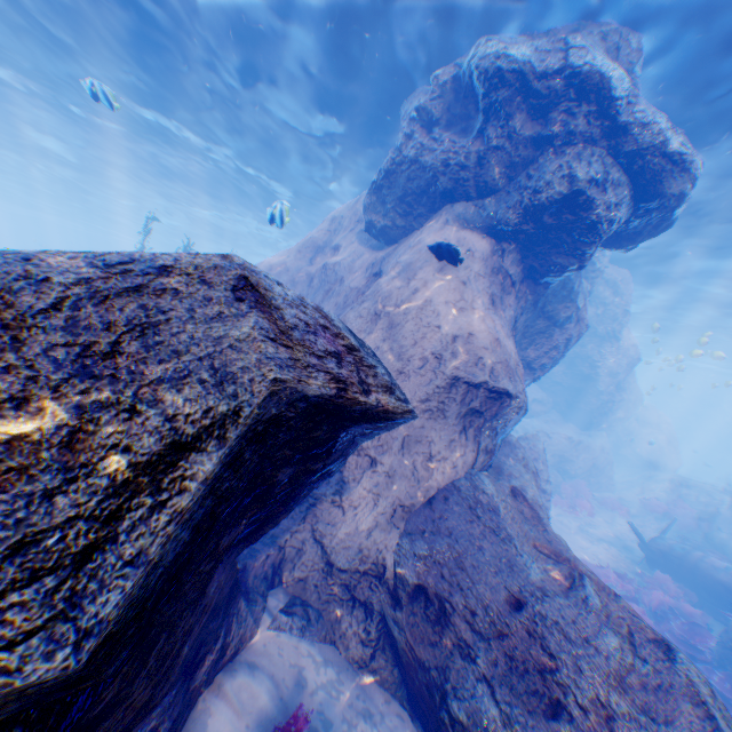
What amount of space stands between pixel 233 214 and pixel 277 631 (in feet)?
96.3

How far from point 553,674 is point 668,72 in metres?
11.8

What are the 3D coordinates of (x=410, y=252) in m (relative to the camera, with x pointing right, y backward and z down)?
(0.97, -8.05, -2.50)

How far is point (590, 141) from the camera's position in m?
6.74

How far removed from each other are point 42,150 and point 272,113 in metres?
21.3

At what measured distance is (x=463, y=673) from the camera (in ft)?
12.7

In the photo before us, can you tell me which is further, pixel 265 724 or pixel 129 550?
pixel 265 724

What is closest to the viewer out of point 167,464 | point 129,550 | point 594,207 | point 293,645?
point 129,550

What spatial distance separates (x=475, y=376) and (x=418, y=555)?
119 inches

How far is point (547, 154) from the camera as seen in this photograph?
23.2ft

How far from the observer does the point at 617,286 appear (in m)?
19.6

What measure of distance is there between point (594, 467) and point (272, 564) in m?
21.7

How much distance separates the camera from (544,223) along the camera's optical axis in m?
7.46

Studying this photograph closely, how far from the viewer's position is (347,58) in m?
10.1

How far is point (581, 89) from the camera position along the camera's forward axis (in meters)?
6.41

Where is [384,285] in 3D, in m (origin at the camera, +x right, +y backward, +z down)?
(0.40, -7.68, -1.69)

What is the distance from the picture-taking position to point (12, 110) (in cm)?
1902

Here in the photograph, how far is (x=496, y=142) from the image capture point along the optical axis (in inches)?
290

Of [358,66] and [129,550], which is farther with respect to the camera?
[358,66]

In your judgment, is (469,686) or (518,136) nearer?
(469,686)

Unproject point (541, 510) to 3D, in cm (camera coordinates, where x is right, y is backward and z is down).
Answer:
(312, -650, 257)

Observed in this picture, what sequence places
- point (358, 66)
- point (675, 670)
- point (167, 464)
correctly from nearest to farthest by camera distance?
point (167, 464) → point (675, 670) → point (358, 66)

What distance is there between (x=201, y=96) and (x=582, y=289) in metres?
14.9
